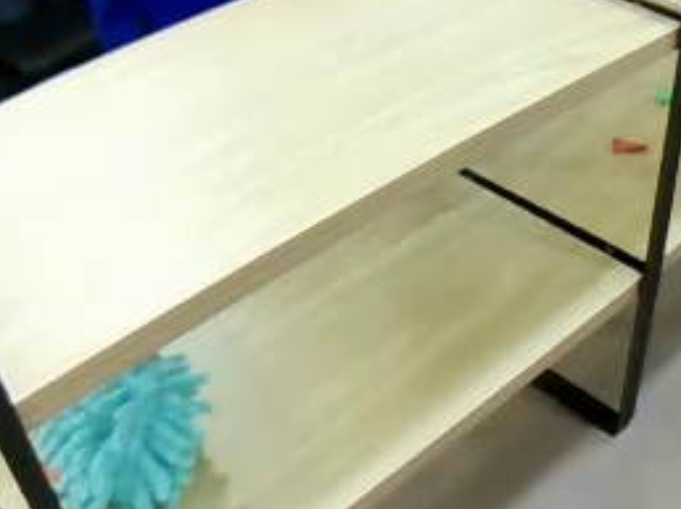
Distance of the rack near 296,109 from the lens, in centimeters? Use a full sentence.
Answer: The rack near 296,109 sits 44.1 cm from the camera.
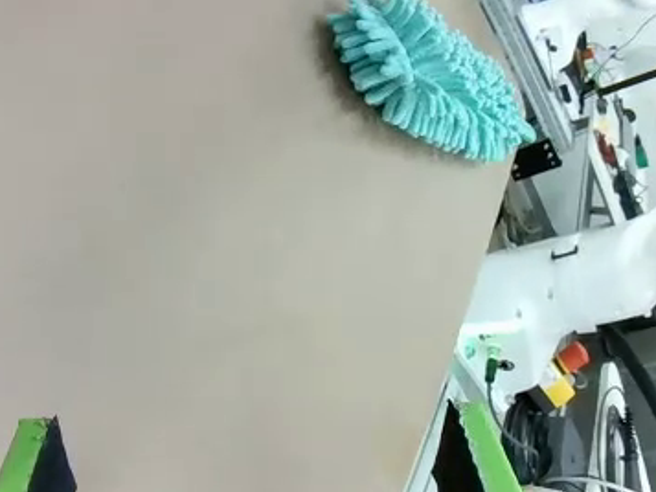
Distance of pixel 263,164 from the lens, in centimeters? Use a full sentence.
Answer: Pixel 263,164 sits 35.9 cm from the camera.
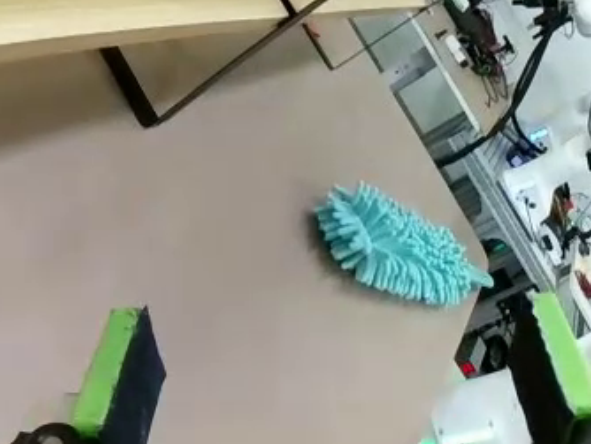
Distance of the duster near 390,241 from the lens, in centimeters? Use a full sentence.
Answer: The duster near 390,241 sits 66.5 cm from the camera.
